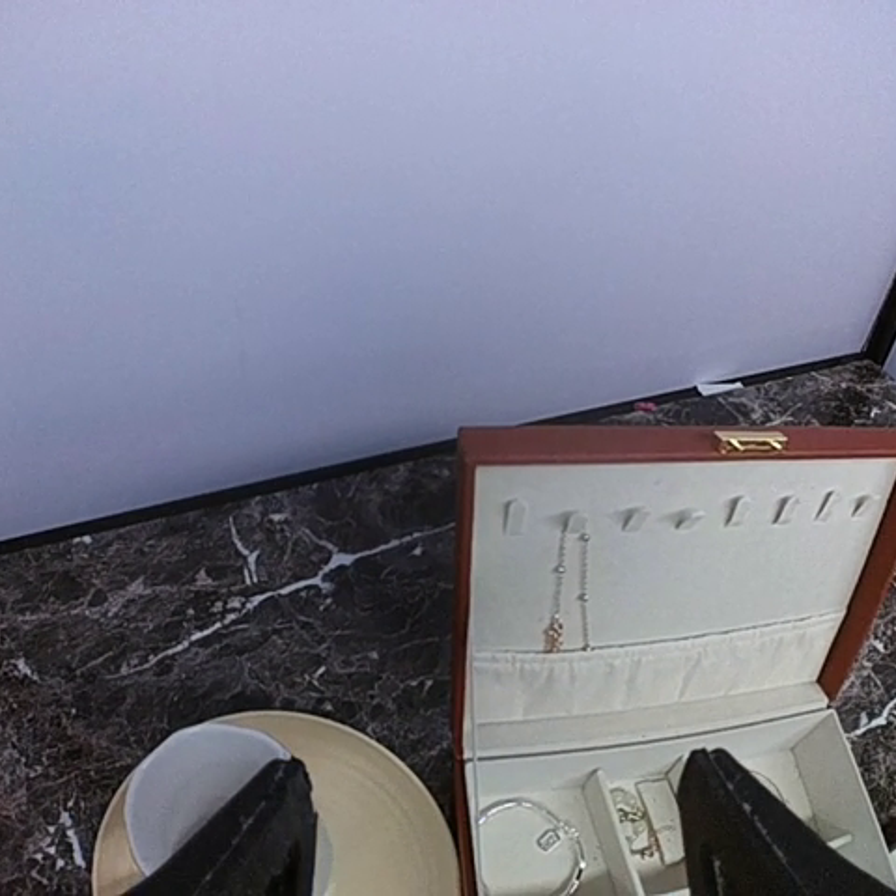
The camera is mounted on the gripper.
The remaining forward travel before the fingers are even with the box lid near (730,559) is 7.1 inches.
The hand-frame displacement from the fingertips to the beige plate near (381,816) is 2.4 inches left, 8.8 inches down and 5.5 inches forward.
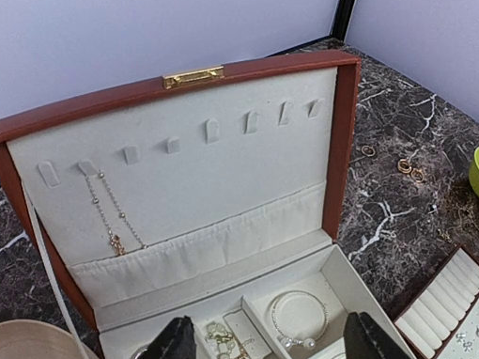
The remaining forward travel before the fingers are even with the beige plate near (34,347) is 2.4 inches.
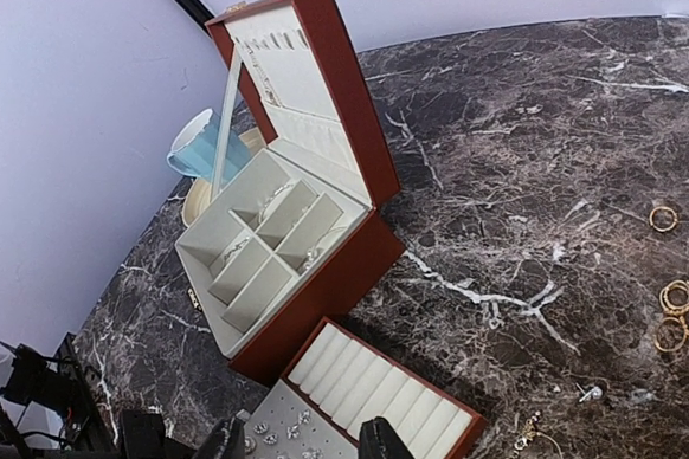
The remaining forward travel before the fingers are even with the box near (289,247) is 11.4 inches.
